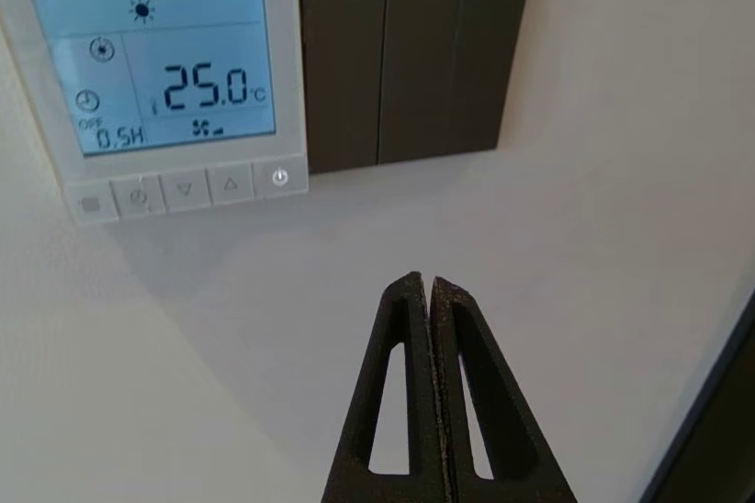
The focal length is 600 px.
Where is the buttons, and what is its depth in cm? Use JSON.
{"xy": [185, 190], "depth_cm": 20.5}
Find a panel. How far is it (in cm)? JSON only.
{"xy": [156, 68], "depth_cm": 17.6}
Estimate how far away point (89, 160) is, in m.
0.19
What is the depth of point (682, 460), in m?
0.53
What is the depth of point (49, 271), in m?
0.23
